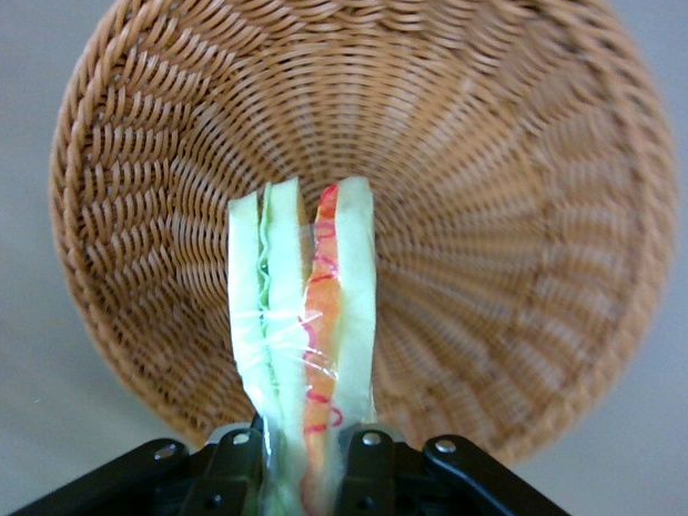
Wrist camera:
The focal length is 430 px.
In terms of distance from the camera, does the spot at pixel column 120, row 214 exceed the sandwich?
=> Yep.
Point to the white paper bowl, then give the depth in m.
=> There isn't a white paper bowl in this view.
